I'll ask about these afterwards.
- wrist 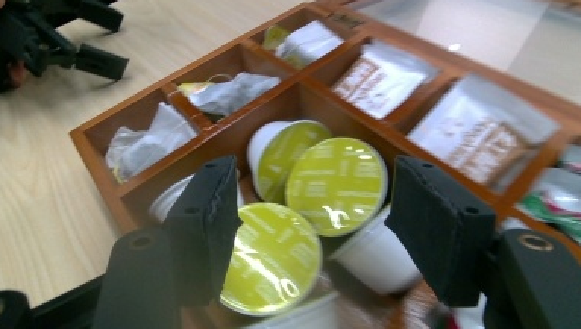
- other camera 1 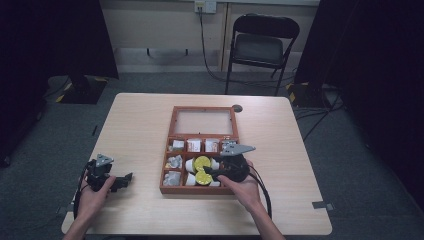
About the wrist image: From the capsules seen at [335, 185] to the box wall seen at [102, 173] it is 12 centimetres.
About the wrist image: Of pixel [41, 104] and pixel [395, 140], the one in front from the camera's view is pixel [395, 140].
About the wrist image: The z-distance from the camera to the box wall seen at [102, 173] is 17 centimetres.
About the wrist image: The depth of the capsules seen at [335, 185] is 17 centimetres.
